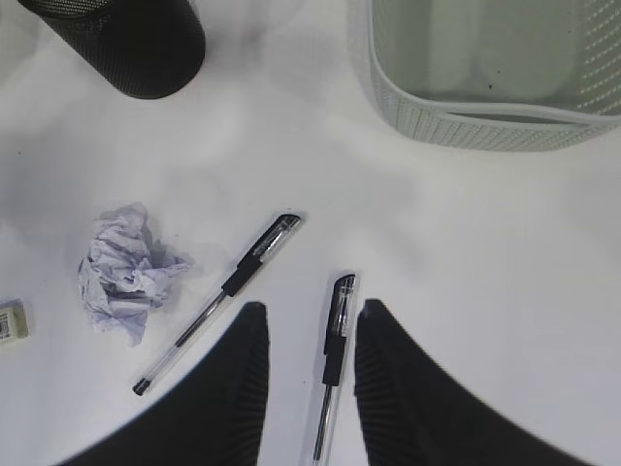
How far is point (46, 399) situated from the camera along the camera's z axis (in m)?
0.31

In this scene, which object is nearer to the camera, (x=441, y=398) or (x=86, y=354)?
(x=441, y=398)

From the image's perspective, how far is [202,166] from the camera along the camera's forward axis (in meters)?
0.33

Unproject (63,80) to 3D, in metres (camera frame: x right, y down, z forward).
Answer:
(-0.184, -0.100, 0.355)

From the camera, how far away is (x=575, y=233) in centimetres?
30.1

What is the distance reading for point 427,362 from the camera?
88 mm

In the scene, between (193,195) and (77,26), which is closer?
(77,26)

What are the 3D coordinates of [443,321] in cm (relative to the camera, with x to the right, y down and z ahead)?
(8.2, 6.6, 29.8)

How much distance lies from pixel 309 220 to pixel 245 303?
68mm

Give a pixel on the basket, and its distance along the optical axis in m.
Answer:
(466,120), 0.241 m

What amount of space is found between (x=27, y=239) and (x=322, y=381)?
0.22m

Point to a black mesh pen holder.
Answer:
(137, 44)

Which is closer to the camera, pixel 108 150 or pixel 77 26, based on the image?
pixel 77 26

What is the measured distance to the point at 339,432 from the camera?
29.1 cm

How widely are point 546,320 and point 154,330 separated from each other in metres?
0.25

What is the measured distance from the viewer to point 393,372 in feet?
0.28

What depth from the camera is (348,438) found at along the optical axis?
290 mm

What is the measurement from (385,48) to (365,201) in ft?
0.35

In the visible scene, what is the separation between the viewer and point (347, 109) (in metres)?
0.33
